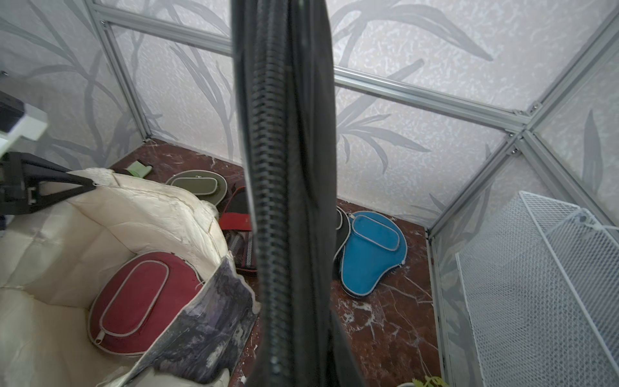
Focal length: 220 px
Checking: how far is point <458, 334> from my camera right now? 54.7 cm.
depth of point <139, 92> 81.3 cm.
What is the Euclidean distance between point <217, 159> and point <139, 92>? 36.2 cm.
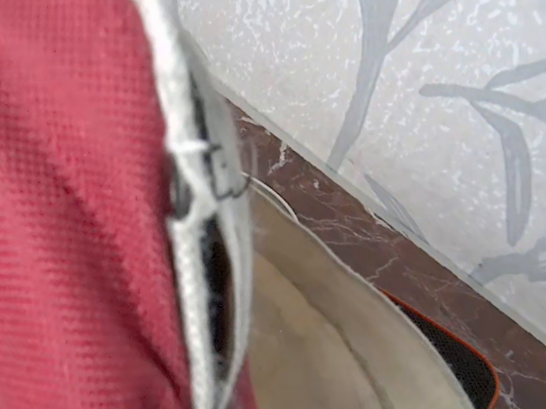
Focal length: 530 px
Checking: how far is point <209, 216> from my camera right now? 6.7 cm.
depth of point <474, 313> 59.6 cm.
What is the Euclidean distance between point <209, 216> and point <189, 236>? 0.3 cm.
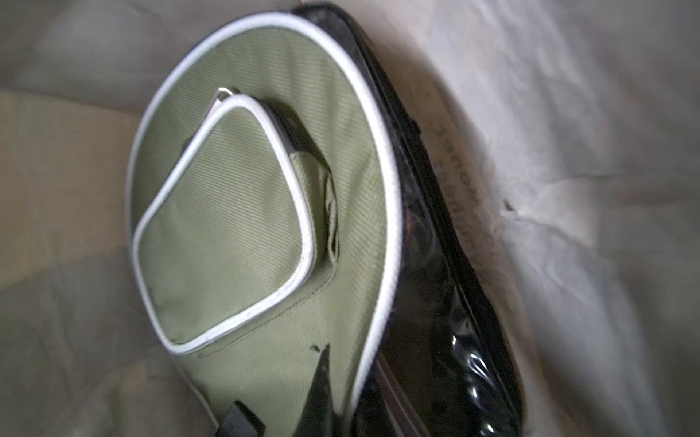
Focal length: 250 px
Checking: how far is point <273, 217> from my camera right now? 10.8 cm.
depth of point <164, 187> 15.4 cm.
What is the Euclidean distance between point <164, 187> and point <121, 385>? 13.0 cm.
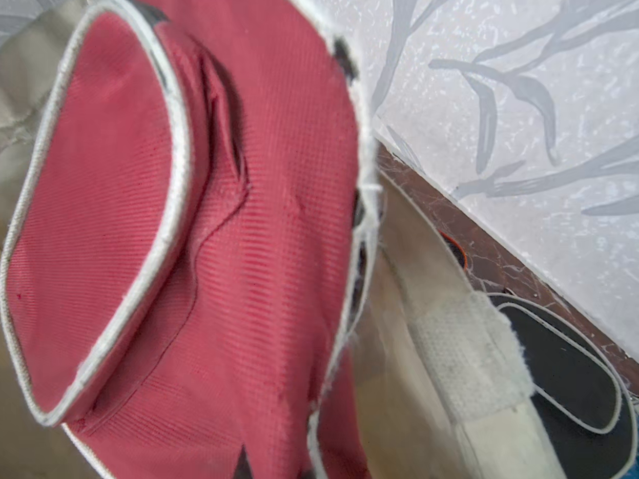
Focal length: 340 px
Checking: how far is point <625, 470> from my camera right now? 38.7 cm.
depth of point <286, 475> 6.5 cm.
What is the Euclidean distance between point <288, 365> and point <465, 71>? 55.2 cm.
